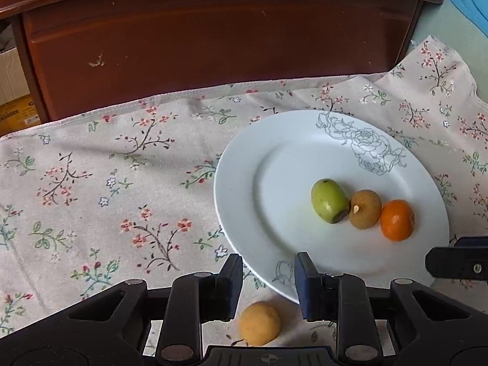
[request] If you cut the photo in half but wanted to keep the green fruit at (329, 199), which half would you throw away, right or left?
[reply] Left.
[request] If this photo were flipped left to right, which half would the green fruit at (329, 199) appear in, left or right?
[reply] Left.
